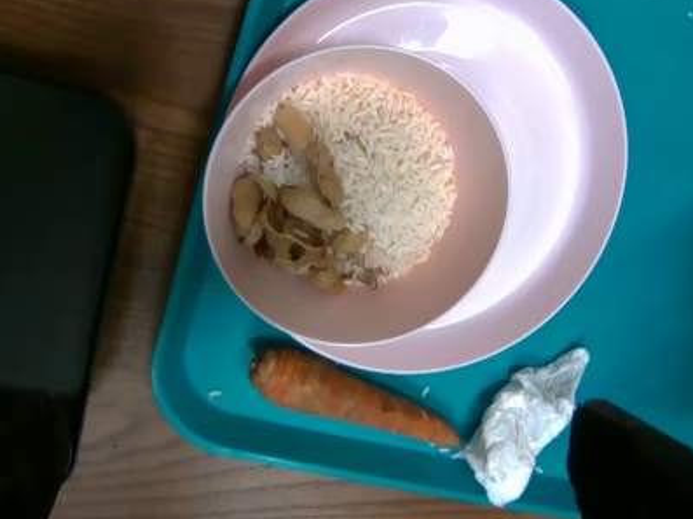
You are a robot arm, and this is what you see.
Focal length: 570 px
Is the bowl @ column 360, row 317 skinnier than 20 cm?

Yes.

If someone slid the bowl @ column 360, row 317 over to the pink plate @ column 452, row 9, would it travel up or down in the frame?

Up.

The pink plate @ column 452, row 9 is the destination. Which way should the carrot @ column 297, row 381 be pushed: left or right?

Right.

